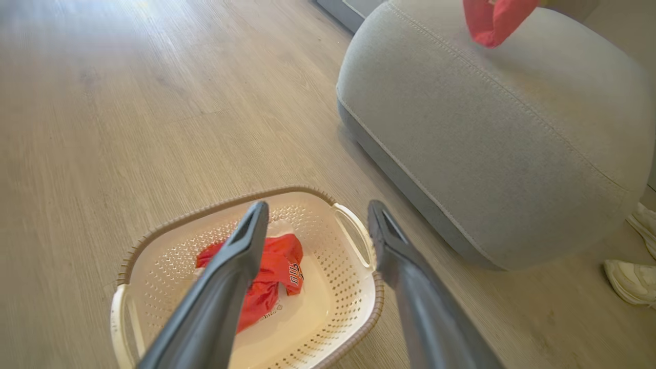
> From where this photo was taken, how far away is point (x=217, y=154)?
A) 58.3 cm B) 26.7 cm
A) 58.3 cm
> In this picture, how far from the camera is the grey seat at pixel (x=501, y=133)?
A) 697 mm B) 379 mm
B) 379 mm
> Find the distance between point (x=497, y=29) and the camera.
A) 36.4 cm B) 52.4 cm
A) 36.4 cm
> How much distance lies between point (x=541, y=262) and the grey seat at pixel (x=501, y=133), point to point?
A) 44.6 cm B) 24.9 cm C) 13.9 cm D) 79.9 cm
B) 24.9 cm
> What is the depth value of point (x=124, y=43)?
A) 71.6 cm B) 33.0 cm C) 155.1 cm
A) 71.6 cm
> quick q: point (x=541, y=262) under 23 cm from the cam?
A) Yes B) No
B) No
